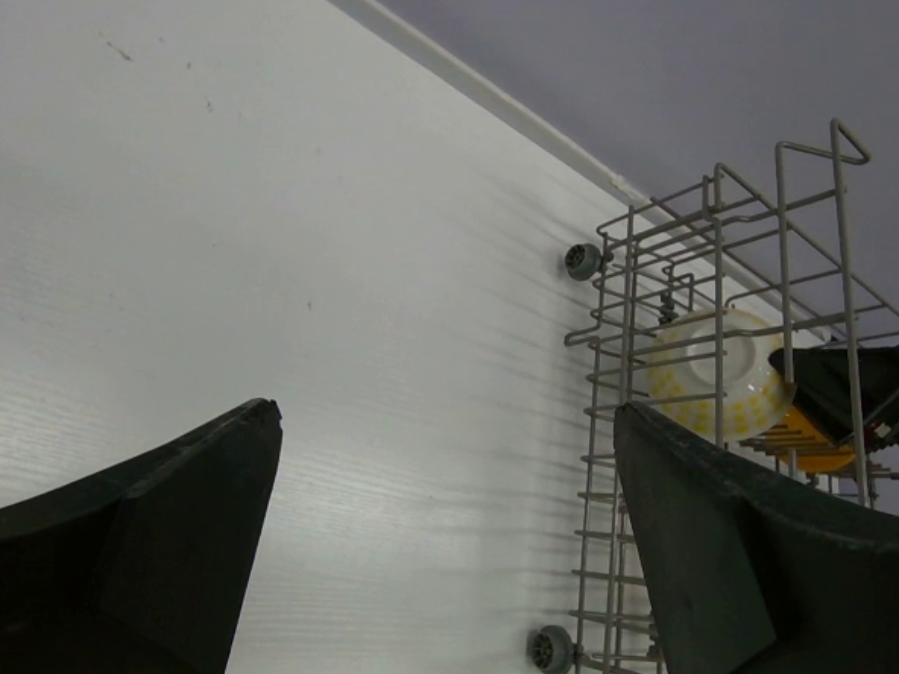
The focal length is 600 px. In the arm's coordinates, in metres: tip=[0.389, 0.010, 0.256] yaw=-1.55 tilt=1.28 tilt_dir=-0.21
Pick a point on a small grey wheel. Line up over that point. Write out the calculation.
Small grey wheel: pixel (553, 650)
Going straight down, the gripper lands at: (199, 477)
Gap right in the image ≈ 0.251 m
Gap up in the image ≈ -0.112 m
Image right, in the arm's axes = (cos(yaw), sin(yaw)) = (cos(-1.55), sin(-1.55)) = (0.021, -1.000)
Image up, in the arm's axes = (-sin(yaw), cos(yaw)) = (1.000, 0.021)
Move = gap right × image right + gap up × image up = 0.251 × (0.021, -1.000) + (-0.112) × (1.000, 0.021) = (-0.107, -0.253) m
Target = tip + move = (0.389, 0.010) + (-0.107, -0.253) = (0.282, -0.243) m
Length of the move = √((-0.107)² + (-0.253)²) = 0.275 m
Lined up to begin with (within 0.02 m)? 0.275 ≥ 0.02, so no
